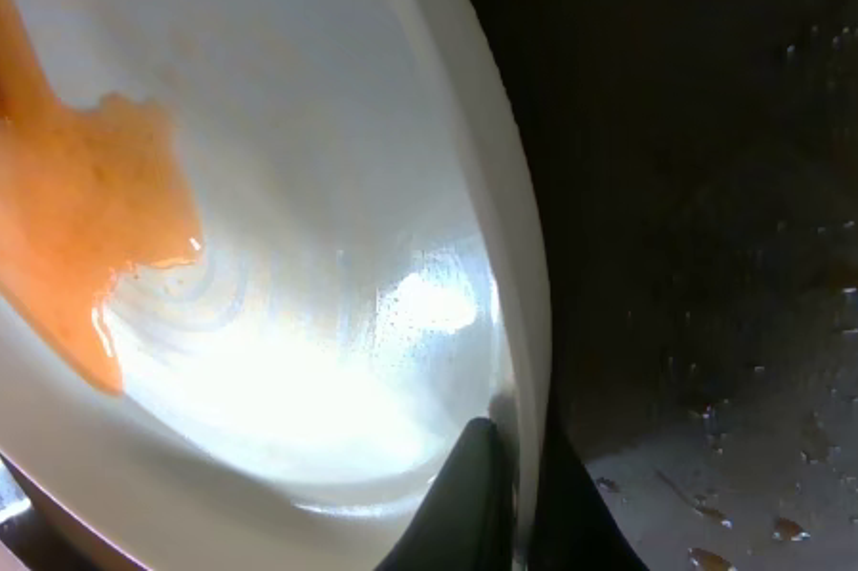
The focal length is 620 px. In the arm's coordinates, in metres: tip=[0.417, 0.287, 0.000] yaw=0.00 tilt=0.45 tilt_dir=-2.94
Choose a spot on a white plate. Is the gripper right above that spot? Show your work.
White plate: at (258, 4)
Spot straight below the gripper: (528, 427)
Offset right in the picture ≈ -0.042 m
Offset up in the picture ≈ 0.061 m
Picture right, in the arm's axes = (cos(yaw), sin(yaw)) = (cos(0.00), sin(0.00)) = (1.000, 0.000)
Picture up, in the arm's axes = (-sin(yaw), cos(yaw)) = (0.000, 1.000)
Move = offset right × picture right + offset up × picture up = -0.042 × (1.000, 0.000) + 0.061 × (0.000, 1.000) = (-0.042, 0.061) m
Target = tip + move = (0.417, 0.287) + (-0.042, 0.061) = (0.375, 0.348) m
Distance to move = √((-0.042)² + 0.061²) = 0.074 m
Lined up (within 0.02 m)? 0.074 ≥ 0.02, so no
